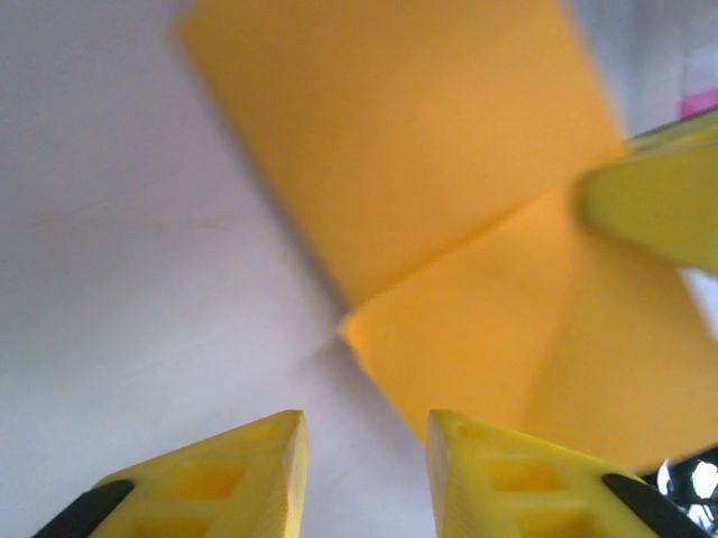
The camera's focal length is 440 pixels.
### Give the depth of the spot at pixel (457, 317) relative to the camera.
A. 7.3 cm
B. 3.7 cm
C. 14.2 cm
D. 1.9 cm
C

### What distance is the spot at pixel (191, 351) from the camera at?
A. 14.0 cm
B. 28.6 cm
A

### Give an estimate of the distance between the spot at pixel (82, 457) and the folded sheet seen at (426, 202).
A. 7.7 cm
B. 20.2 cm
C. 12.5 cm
C

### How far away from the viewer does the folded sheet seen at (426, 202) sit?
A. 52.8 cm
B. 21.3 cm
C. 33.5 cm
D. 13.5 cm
D

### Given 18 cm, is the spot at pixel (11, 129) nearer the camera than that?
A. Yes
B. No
A

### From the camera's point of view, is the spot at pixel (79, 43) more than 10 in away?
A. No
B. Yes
A

